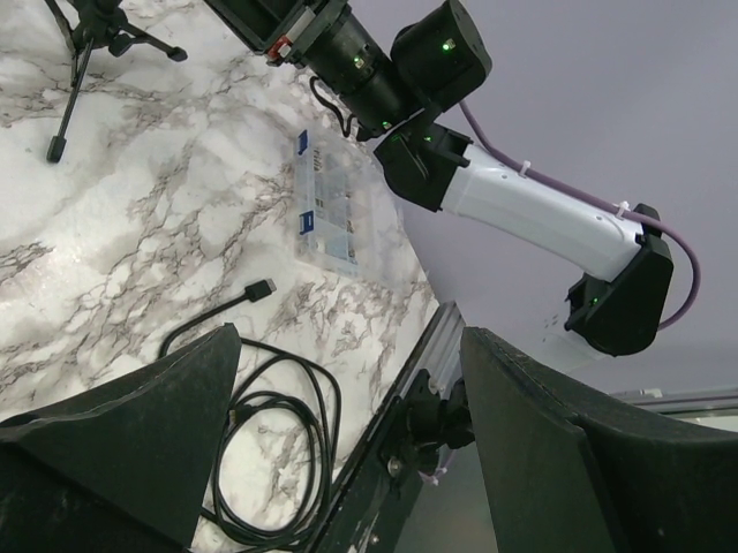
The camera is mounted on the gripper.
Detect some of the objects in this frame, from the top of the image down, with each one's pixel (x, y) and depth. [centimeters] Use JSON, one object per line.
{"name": "black tripod", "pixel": [103, 23], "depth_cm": 37.0}
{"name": "clear plastic organizer box", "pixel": [336, 183], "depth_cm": 67.5}
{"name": "black coiled cable", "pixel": [299, 533], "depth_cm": 47.6}

